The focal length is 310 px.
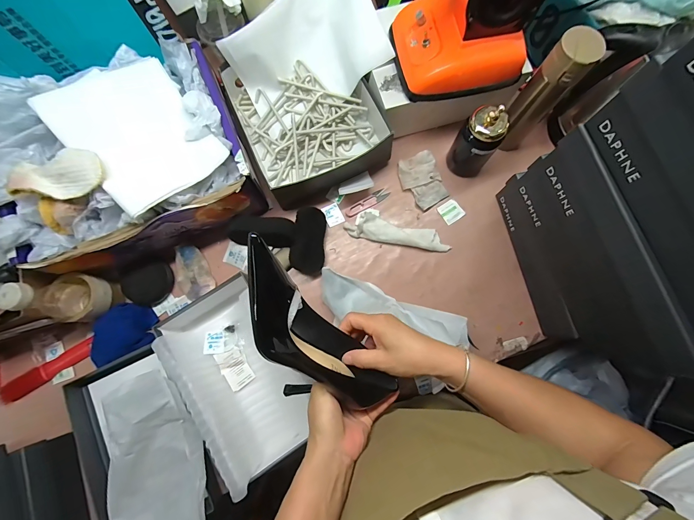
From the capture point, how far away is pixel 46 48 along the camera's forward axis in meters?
0.486

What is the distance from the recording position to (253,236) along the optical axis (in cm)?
31.2

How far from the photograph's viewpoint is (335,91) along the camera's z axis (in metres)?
0.652

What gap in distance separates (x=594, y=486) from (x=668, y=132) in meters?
0.301

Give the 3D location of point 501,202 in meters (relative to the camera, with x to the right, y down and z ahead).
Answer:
(0.316, -0.117, 0.637)

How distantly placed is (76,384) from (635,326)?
884mm

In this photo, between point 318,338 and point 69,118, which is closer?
point 318,338

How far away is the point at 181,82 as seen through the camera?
22.55 inches

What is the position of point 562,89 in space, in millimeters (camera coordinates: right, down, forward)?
(349, -277, 505)

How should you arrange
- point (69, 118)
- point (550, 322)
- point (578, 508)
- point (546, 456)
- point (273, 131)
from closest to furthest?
point (578, 508), point (546, 456), point (69, 118), point (550, 322), point (273, 131)

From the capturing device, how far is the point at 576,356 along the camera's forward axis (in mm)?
656

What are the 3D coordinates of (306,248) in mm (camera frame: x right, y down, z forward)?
(-78, -22, 597)

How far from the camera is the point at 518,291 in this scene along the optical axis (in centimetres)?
61.8

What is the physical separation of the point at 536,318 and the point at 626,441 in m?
0.329

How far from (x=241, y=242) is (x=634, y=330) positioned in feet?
2.044

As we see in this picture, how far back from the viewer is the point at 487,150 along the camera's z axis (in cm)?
56.0

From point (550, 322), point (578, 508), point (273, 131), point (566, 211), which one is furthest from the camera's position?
point (273, 131)

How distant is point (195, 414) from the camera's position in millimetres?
499

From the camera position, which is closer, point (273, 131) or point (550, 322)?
point (550, 322)

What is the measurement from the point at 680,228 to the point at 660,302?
0.085 m

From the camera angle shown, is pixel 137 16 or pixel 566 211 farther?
pixel 137 16

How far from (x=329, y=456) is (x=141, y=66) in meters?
0.663

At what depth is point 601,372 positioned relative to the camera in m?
0.715
